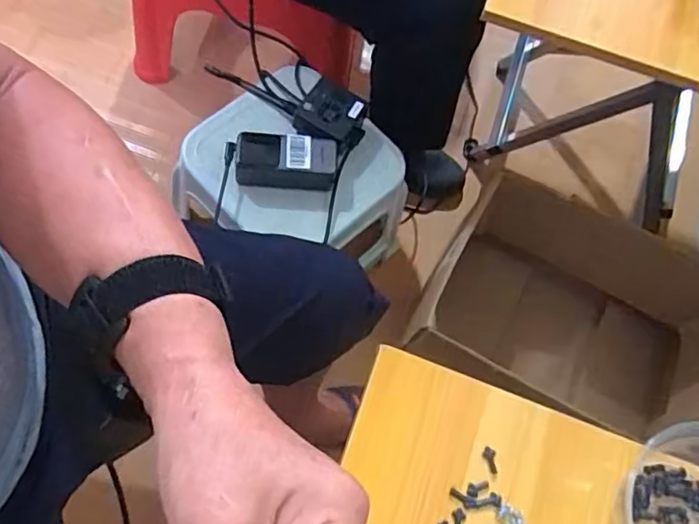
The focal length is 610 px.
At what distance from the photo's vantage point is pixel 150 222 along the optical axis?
29.0 centimetres

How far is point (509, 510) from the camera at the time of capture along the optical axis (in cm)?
47.3

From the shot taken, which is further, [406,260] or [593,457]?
[406,260]

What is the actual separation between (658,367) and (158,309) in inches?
38.28

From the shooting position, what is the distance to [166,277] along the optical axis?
0.27 m

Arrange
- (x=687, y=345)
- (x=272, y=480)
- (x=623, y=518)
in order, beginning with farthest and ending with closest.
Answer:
(x=687, y=345), (x=623, y=518), (x=272, y=480)

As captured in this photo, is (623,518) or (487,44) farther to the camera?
(487,44)

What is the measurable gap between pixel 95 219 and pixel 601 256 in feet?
3.02

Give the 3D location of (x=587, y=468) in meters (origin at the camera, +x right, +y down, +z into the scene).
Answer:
(0.183, 0.161, 0.492)

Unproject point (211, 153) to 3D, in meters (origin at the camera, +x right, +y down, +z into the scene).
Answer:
(-0.189, -0.147, 0.815)

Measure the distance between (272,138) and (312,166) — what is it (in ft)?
0.22

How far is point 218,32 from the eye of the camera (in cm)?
118.5

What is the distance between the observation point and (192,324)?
261 mm

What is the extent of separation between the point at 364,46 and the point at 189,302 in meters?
1.14

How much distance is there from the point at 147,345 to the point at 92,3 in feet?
4.56

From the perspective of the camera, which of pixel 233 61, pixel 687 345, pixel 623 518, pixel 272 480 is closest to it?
pixel 272 480

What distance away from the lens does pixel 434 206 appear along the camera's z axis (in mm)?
1157

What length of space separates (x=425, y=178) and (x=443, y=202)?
0.302 ft

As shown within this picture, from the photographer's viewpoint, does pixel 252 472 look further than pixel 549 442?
No

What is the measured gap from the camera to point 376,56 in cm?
89.7

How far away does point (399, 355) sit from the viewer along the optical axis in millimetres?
507

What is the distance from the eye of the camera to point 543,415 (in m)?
0.51

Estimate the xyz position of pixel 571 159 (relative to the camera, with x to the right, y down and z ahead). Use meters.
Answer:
(0.426, -0.198, 1.233)
